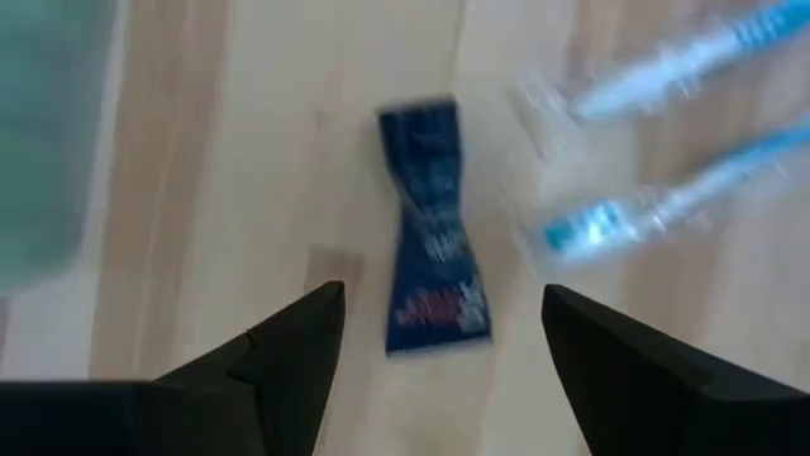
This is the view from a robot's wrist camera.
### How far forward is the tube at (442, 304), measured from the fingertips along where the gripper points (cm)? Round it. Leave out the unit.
5

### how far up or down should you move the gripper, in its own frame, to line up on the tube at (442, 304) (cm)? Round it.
3 down

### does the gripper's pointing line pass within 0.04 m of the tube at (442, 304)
yes

